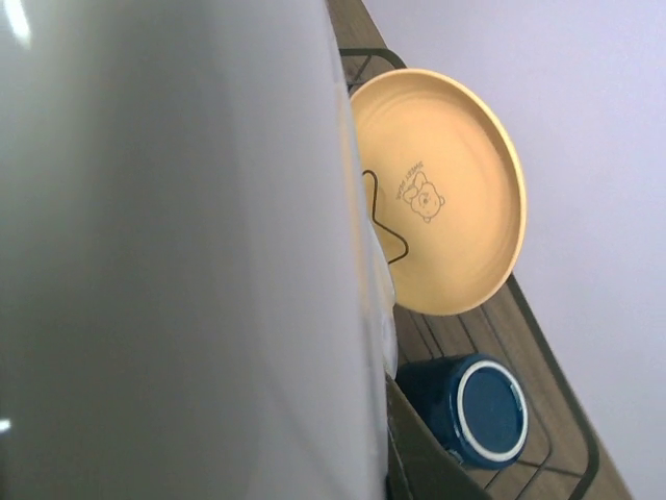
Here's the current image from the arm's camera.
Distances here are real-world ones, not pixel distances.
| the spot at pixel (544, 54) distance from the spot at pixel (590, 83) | 56 mm |
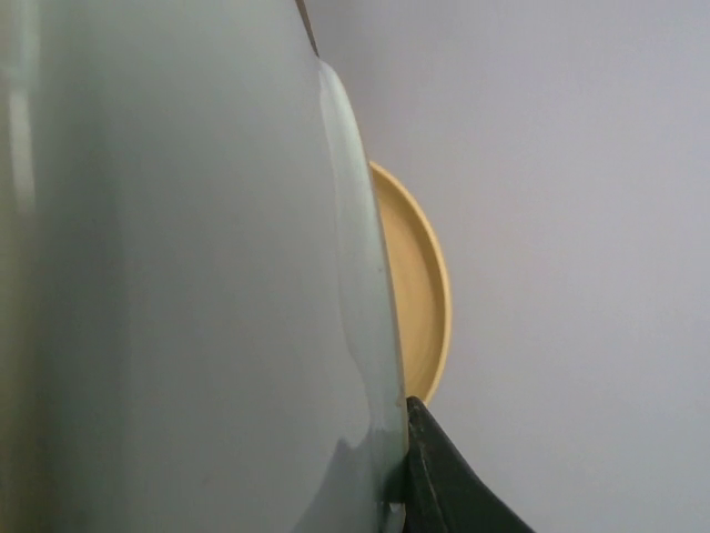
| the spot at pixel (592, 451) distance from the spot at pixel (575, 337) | 107 mm |
